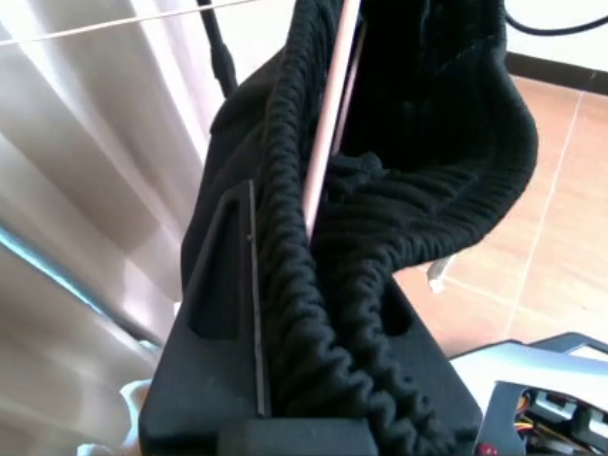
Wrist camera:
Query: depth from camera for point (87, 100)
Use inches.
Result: 29.7 inches
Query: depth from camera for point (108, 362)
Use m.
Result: 1.106 metres
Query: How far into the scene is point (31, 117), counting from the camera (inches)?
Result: 25.6 inches
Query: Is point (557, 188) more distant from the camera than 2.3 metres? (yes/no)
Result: no
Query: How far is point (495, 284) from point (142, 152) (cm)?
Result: 100.6 centimetres
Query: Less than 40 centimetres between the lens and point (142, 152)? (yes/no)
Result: no
